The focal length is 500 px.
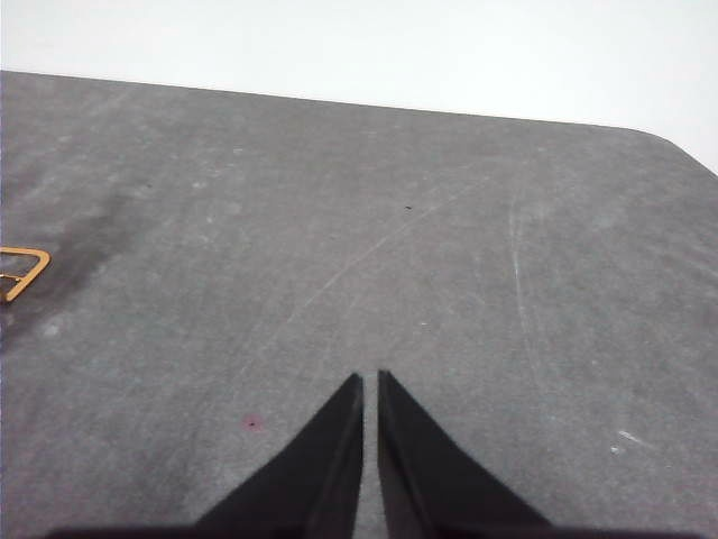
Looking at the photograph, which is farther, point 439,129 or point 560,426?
point 439,129

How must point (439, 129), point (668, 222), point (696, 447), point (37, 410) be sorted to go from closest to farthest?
point (37, 410)
point (696, 447)
point (668, 222)
point (439, 129)

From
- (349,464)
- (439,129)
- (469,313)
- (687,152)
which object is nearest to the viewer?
(349,464)

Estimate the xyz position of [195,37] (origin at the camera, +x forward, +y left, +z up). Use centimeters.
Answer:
(64.3, 21.8, 29.2)

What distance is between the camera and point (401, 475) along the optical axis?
3.46 inches

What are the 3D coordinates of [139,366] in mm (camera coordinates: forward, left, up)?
(270, 121, -52)

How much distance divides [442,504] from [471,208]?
413mm

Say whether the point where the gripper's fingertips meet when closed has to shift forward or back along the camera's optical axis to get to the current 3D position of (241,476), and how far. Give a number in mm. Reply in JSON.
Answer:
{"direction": "forward", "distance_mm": 101}

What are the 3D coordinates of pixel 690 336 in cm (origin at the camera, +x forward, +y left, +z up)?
(34.0, -21.6, -4.6)

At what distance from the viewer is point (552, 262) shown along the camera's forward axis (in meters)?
0.401

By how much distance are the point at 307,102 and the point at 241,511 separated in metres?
0.659

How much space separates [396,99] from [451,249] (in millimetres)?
360

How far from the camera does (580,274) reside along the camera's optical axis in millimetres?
390

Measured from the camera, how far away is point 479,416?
266 mm

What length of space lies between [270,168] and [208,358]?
0.256 metres

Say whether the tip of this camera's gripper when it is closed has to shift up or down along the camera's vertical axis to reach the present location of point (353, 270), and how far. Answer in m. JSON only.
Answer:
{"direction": "up", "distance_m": 0.028}

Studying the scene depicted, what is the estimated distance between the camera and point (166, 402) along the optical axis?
0.830 ft

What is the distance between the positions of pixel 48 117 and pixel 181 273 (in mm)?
336

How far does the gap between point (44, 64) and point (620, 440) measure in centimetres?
76.7

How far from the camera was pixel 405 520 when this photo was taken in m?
0.088

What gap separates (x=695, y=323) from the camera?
35.3 centimetres

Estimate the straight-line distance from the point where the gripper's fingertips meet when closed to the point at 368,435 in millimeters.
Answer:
136

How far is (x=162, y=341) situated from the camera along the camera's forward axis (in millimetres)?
287

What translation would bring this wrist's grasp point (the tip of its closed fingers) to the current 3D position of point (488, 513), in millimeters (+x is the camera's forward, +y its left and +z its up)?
(-55, -15, -4)

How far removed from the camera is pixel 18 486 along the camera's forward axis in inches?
8.25

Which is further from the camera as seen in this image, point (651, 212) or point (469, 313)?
point (651, 212)

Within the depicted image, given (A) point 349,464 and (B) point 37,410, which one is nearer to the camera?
(A) point 349,464
